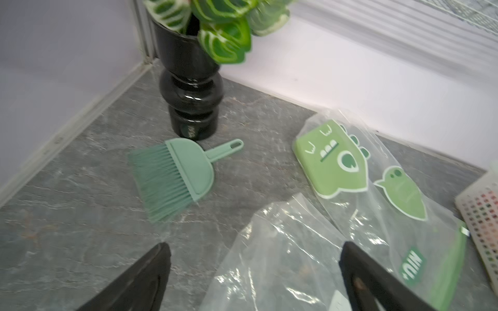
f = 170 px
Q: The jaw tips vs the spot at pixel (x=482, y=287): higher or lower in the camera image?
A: In the camera image, the jaw tips appear higher than the spot at pixel (x=482, y=287).
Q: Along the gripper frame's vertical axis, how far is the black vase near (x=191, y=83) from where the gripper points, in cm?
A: In the gripper's own frame, the vertical correction needed to align with the black vase near (x=191, y=83) is 5.7 cm up.
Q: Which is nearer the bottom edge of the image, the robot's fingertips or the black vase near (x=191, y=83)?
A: The robot's fingertips are nearer the bottom of the image than the black vase near (x=191, y=83).
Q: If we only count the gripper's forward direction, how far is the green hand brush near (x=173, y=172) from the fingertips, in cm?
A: 18.8 cm ahead.
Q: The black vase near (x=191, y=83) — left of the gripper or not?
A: yes
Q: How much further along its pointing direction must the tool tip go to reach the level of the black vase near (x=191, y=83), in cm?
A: Close to 21.7 cm.
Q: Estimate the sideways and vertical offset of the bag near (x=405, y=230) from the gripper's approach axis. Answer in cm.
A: The alignment correction needed for the bag near (x=405, y=230) in the gripper frame is 30.3 cm to the right and 19.3 cm down.
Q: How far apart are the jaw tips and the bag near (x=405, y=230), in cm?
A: Around 40.1 cm to the bag near (x=405, y=230).
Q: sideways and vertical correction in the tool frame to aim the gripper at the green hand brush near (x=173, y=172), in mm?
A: The sideways and vertical offset from the gripper's axis to the green hand brush near (x=173, y=172) is 130 mm to the left and 72 mm down.
